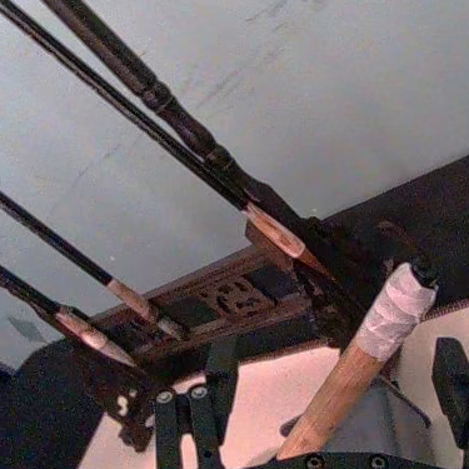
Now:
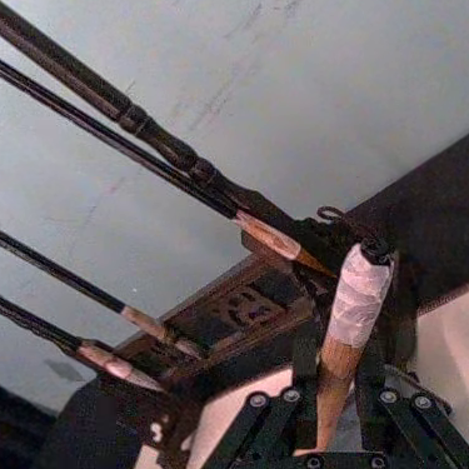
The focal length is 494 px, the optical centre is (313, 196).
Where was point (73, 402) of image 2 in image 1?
[31, 361]
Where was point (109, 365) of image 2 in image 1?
[84, 334]
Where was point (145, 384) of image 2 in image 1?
[118, 358]
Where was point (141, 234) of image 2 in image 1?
[129, 204]
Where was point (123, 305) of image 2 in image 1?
[110, 278]
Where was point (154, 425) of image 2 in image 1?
[121, 399]
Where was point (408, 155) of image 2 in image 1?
[410, 164]
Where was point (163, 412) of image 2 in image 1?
[132, 387]
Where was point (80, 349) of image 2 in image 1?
[57, 315]
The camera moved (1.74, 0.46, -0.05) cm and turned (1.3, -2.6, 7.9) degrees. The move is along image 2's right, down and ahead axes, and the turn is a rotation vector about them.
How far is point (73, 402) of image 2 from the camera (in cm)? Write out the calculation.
Match in image 1: (31, 361)
Lens distortion: small
Without the rotation = (31, 361) rotated by (-1.3, 2.6, -7.9) degrees = (83, 405)
Disparity in x = 83 − 73 = 10 px
Pixels from centre = 83 − 313 = -230 px
Depth = (focal length × move right − pixels from centre × move ahead) ÷ disparity = (494 × 1.74 − (-230) × (-0.05)) ÷ 10 = (859.56 − 11.5) ÷ 10 = 848.06 ÷ 10 = 84.8 cm
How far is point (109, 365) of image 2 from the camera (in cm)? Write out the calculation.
Match in image 1: (84, 334)
Lens distortion: small
Without the rotation = (84, 334) rotated by (-1.3, 2.6, -7.9) degrees = (131, 372)
Disparity in x = 131 − 109 = 22 px
Pixels from centre = 131 − 313 = -182 px
Depth = (focal length × move right − pixels from centre × move ahead) ÷ disparity = (494 × 1.74 − (-182) × (-0.05)) ÷ 22 = (859.56 − 9.1) ÷ 22 = 850.46 ÷ 22 = 38.7 cm
